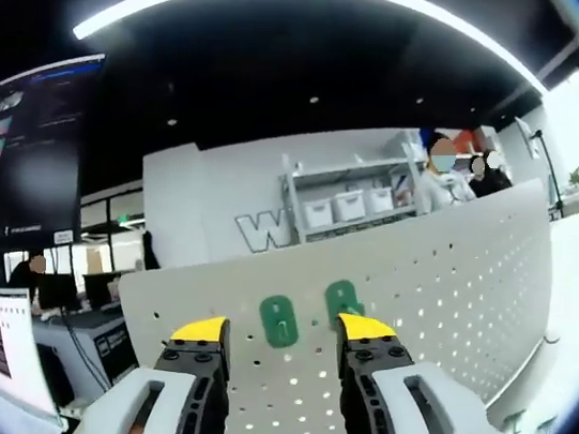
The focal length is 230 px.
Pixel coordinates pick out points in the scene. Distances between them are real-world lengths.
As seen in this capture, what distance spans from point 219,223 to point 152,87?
172.6 cm

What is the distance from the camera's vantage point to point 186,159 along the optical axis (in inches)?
102.95

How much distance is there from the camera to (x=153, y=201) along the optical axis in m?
2.414

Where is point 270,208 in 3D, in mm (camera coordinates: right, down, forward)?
(-234, -104, 2758)

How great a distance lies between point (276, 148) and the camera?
2.893 metres

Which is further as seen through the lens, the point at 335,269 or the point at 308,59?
the point at 308,59

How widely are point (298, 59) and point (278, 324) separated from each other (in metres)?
2.237

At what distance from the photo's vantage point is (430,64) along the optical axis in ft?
6.144

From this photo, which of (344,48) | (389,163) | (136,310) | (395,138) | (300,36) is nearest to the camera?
(136,310)

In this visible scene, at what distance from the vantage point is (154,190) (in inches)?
96.42

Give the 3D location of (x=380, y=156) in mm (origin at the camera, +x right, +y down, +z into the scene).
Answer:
(1323, -857, 3030)

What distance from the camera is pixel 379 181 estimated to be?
300.0 cm

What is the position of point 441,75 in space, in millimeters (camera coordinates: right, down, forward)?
(2018, -1815, 2039)

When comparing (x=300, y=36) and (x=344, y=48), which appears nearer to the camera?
(x=300, y=36)

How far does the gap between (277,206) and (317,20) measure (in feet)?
6.869

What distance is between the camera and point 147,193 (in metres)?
2.421

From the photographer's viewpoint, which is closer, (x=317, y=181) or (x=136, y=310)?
(x=136, y=310)

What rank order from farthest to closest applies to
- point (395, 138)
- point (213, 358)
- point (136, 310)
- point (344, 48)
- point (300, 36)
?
point (395, 138) > point (344, 48) > point (300, 36) > point (136, 310) > point (213, 358)

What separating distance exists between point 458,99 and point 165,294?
412.2cm

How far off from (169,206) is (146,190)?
0.419 metres

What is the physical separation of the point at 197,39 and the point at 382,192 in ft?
7.396

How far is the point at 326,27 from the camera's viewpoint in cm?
143.3

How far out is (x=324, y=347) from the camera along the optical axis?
16.5cm
